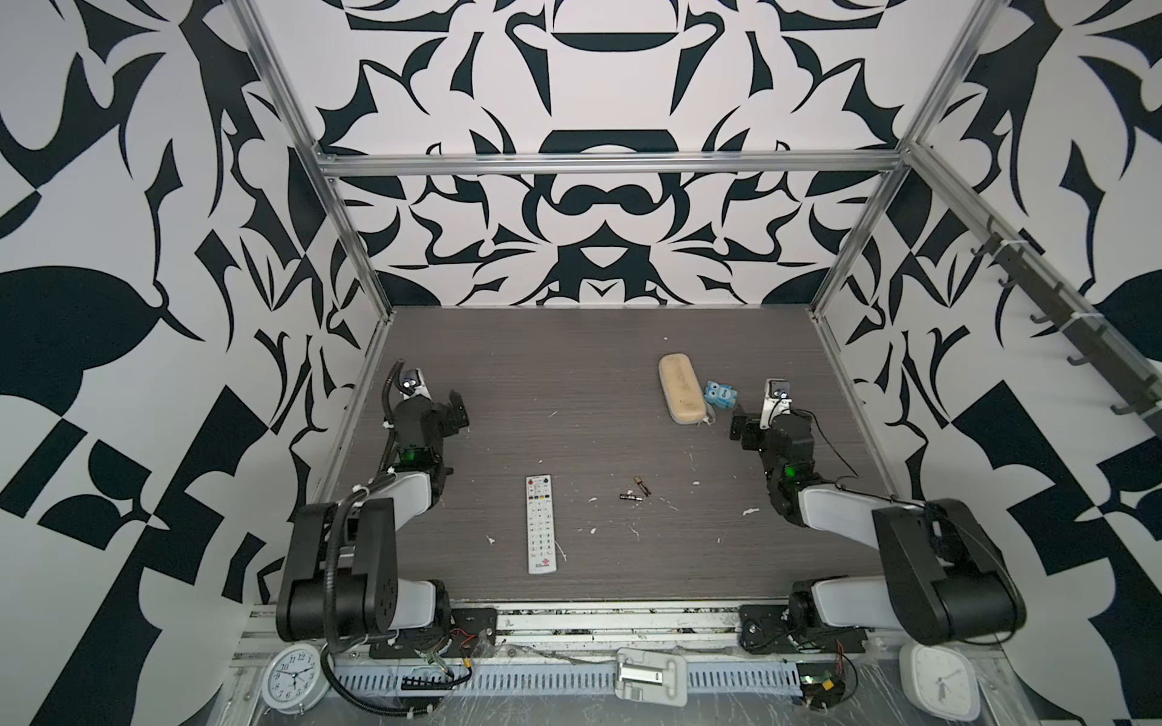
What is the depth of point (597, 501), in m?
0.901
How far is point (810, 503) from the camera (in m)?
0.645
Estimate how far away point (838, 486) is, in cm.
64.2
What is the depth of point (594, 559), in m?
0.833
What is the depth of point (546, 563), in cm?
80.5
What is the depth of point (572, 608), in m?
0.781
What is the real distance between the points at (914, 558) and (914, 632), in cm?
7.3
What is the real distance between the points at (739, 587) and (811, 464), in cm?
26.6
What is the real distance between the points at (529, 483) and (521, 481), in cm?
1.5
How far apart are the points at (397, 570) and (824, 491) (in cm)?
55.4
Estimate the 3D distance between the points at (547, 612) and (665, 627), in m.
0.199
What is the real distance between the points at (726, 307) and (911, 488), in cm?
59.0
